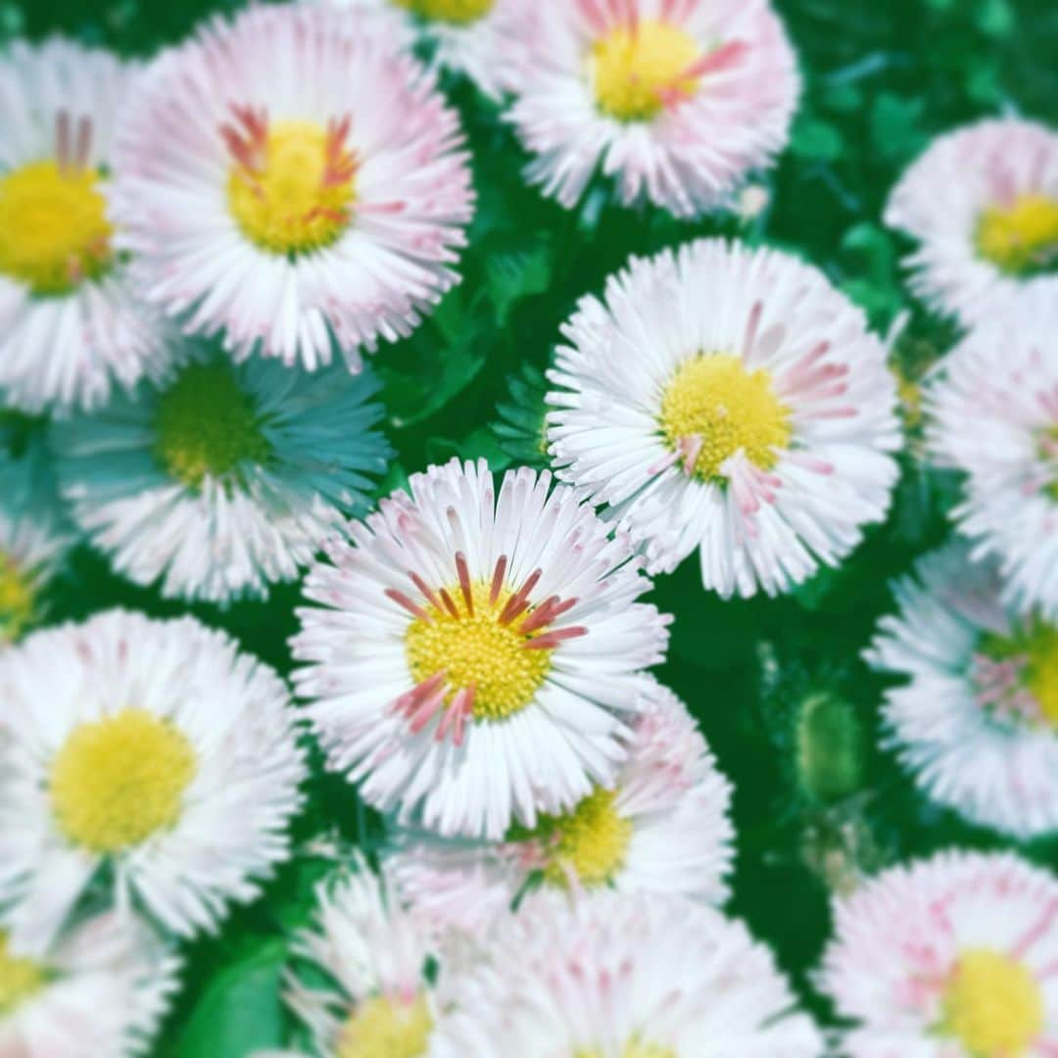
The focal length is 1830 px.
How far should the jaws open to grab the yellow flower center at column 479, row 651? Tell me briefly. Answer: The estimated width of the yellow flower center at column 479, row 651 is 0.4 in.
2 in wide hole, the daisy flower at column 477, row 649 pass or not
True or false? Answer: true
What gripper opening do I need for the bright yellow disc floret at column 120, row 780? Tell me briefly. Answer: The bright yellow disc floret at column 120, row 780 is roughly 0.5 in across.
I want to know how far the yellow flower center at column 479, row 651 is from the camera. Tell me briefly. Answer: The yellow flower center at column 479, row 651 lies at roughly 5.4 in from the camera.
